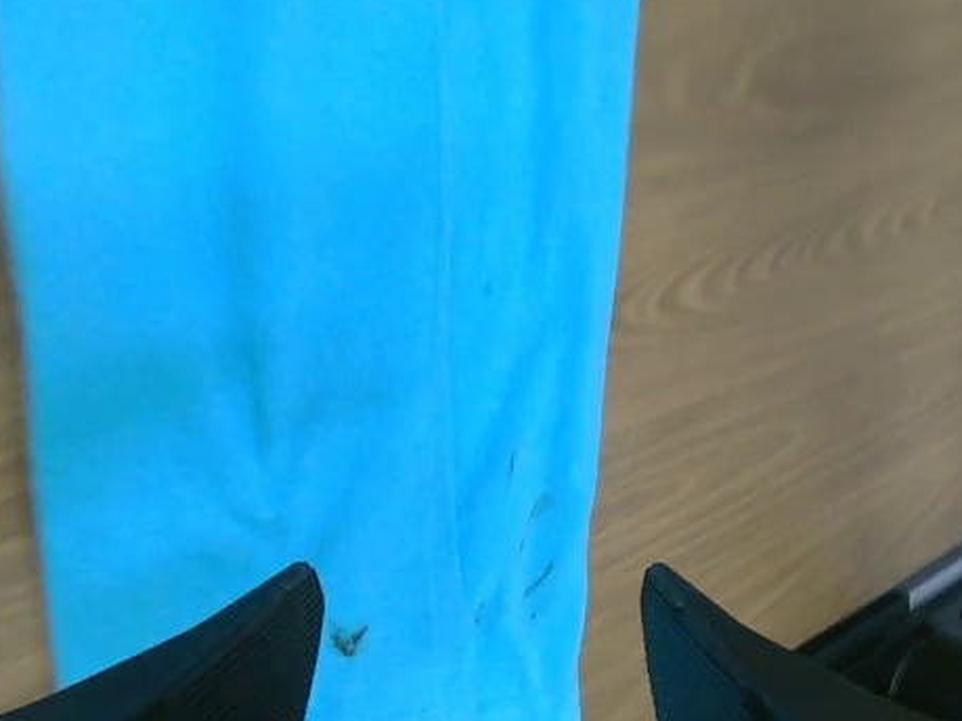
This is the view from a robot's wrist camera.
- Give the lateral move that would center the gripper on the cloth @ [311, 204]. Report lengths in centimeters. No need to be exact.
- 5 cm left
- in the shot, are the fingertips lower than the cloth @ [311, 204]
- yes
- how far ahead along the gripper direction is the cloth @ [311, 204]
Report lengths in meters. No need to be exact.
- 0.12 m
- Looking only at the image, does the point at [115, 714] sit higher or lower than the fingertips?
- lower
